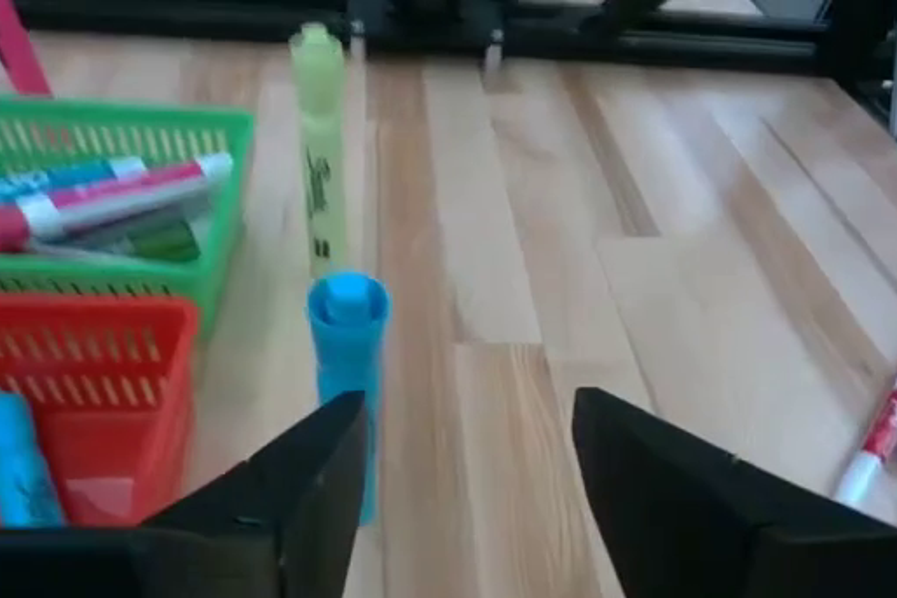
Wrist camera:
**To tow the pink marker located at <46, 217> closer to the centre of the photo, which side of it should the rope be tied to, right or left?**
right

**After mirroring the image top-to-bottom, on which side of the gripper, right or left, would the blue marker located at <20, 478> sit?**
left

**Cropping slivers off the image's lower edge, which object is lost sooner, the blue marker located at <20, 478> or the pink marker located at <46, 217>?**
the blue marker

**Compared with the right side of the image, does the left side show less or more of the blue marker located at <20, 478>?**
more

**To centre the pink marker located at <46, 217> in a zoomed-in view, which direction should the view window pan, left or right?**
left

